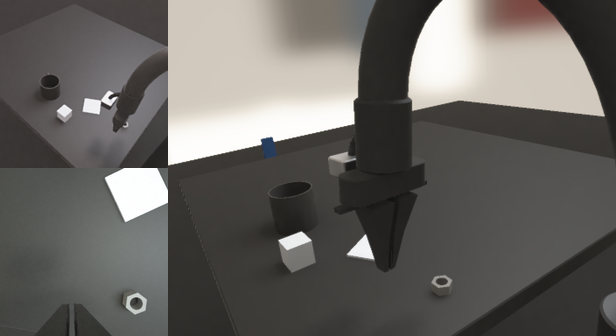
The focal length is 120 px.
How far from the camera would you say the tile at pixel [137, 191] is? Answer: 0.180 m from the camera.
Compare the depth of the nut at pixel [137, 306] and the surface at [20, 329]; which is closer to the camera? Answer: Going with the nut at pixel [137, 306].
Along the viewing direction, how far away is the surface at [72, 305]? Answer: I'd estimate 0.181 m.
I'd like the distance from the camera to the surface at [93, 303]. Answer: Estimated at 0.182 m.
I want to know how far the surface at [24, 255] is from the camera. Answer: Around 0.179 m.
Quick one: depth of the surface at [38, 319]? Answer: Estimated at 0.179 m.
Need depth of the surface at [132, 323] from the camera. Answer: 0.183 m or so.
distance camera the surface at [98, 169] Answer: I'd estimate 0.182 m.
